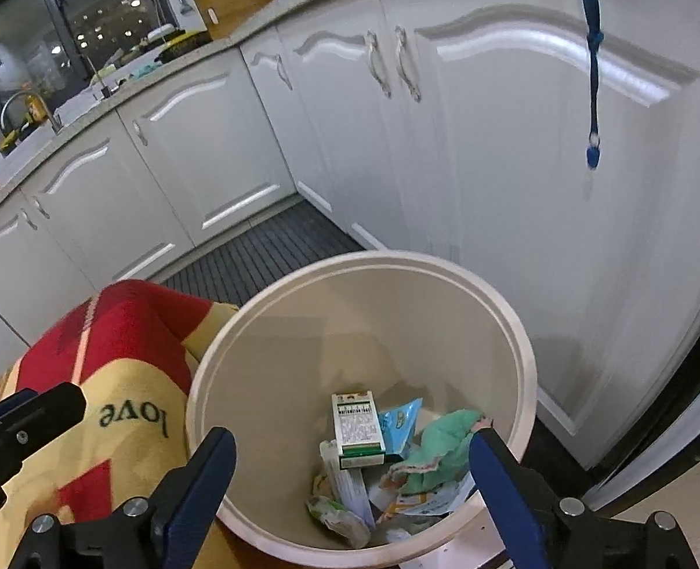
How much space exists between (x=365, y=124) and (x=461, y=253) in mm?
293

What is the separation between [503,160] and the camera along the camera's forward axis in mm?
360

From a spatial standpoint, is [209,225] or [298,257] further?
[209,225]

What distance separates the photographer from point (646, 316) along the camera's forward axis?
25.6 cm

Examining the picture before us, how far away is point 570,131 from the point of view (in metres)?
0.254

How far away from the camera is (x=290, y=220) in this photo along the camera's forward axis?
53.92 inches

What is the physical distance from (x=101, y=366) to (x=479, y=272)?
50.5 centimetres

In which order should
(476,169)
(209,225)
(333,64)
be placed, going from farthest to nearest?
(209,225)
(333,64)
(476,169)

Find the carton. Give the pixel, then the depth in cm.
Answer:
(356,430), 37.0 cm

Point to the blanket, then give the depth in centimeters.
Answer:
(135, 421), 18.2 centimeters

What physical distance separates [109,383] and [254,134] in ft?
3.999

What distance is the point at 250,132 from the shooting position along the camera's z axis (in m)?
1.218

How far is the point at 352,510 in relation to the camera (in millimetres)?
340

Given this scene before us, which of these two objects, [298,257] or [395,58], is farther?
[298,257]

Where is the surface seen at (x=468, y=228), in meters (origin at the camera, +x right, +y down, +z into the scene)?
(0.171, -0.085, 0.497)

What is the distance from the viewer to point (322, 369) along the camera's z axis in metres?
0.402

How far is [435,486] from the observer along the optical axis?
335mm

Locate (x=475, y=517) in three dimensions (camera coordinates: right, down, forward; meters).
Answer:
(0.068, 0.120, 0.151)

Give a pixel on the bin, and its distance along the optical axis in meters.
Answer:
(239,322), 0.318 meters

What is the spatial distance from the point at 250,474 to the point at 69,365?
195mm
